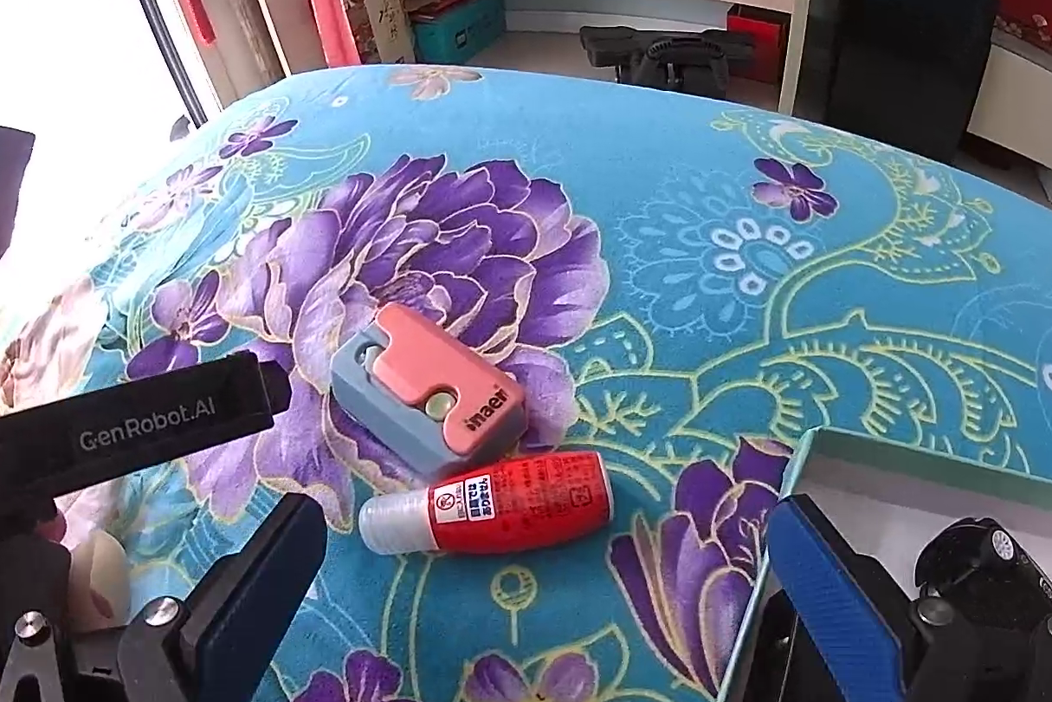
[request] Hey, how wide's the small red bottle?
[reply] About 2.6 centimeters across.
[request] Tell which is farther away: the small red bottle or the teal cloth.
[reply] Farther: the teal cloth
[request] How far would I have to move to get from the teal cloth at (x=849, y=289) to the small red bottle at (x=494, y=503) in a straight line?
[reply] roughly 16.5 centimeters
